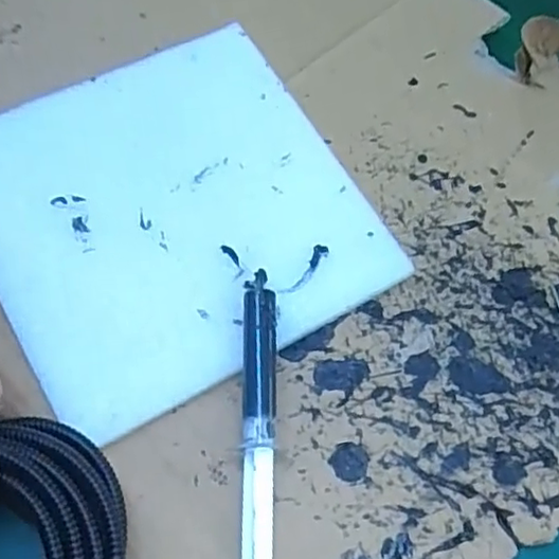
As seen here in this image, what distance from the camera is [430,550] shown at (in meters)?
0.317

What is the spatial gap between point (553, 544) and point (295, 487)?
0.411 ft

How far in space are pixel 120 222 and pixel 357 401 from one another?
0.523 feet

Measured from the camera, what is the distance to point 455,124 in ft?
1.433

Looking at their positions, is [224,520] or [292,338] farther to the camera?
[292,338]

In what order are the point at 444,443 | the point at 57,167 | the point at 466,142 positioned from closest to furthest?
the point at 444,443 → the point at 57,167 → the point at 466,142

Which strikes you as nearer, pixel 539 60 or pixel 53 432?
pixel 53 432

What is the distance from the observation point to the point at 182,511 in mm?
323

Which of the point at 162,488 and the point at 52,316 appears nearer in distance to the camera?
the point at 162,488

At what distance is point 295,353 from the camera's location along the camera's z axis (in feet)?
1.184

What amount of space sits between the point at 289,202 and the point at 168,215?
0.068m

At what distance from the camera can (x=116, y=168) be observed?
0.387 metres

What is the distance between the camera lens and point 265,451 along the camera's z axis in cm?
31.9

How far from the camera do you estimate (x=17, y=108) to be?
1.328 feet

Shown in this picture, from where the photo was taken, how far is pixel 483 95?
0.449m

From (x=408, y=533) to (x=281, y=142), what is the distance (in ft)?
0.748

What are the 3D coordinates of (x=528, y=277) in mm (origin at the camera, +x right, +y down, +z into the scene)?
(141, -1, 387)

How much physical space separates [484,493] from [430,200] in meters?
0.171

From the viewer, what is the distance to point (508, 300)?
15.00 inches

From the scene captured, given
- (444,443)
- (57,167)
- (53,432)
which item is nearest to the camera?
(53,432)

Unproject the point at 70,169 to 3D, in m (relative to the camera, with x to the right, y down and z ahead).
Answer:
(-0.116, -0.060, 0.385)

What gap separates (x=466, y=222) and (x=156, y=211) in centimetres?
18.0

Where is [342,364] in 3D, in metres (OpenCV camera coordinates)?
(0.033, 0.045, 0.360)
